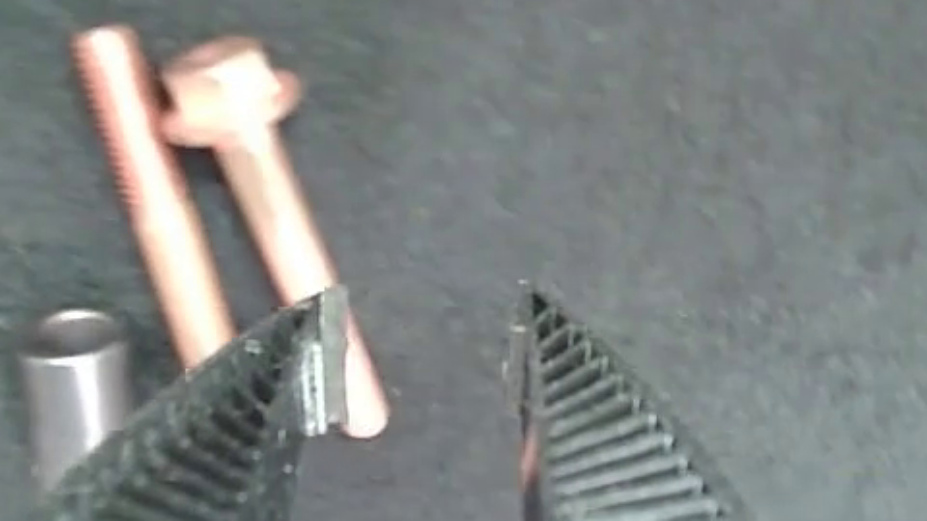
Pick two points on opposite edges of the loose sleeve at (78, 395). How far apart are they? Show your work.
Real span ~ 1.6 cm
Edge pixels: (28, 403), (132, 388)
Span in the image = sqrt((132 - 28)**2 + (403 - 388)**2) = 105 px
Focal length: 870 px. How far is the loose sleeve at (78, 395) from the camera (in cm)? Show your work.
Distance from the camera = focal length * real span / span in the image = 870 * 1.6 / 105 = 13.3 cm
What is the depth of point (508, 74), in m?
0.14
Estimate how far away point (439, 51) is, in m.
0.14
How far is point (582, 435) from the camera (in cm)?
9.7
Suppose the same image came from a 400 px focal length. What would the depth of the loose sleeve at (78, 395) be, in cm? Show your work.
Distance from the camera = focal length * real span / span in the image = 400 * 1.6 / 105 = 6.1 cm
